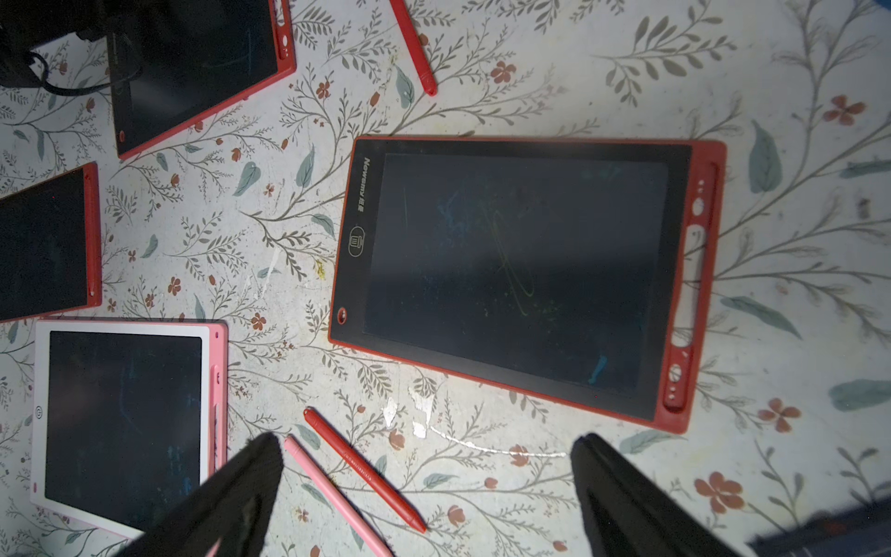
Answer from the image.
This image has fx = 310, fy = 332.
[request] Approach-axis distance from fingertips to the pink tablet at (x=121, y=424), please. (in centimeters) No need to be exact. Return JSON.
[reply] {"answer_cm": 14}
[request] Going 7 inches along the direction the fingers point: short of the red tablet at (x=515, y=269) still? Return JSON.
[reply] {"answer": false}
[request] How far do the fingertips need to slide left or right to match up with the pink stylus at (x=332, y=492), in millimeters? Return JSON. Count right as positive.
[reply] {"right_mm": -73}
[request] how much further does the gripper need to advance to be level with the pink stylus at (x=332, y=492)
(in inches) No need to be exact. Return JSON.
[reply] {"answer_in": 3}
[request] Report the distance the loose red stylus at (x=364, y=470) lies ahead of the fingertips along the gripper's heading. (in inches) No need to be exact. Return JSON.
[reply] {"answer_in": 3}
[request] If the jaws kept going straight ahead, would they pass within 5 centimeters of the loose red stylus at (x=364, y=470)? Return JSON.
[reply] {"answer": false}
